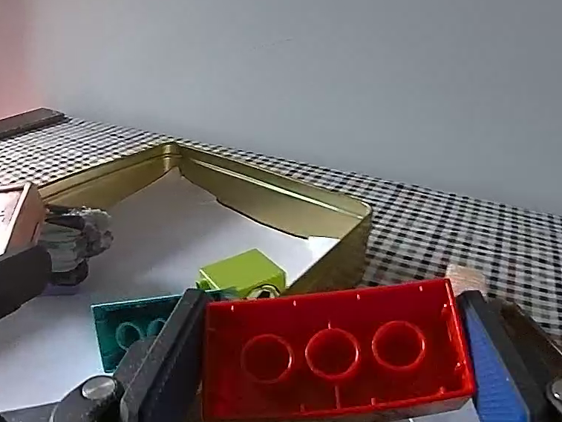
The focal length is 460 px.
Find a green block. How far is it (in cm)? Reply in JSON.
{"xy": [252, 276], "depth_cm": 22.7}
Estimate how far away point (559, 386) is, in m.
0.072
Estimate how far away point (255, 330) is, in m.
0.105
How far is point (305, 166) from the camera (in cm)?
50.6
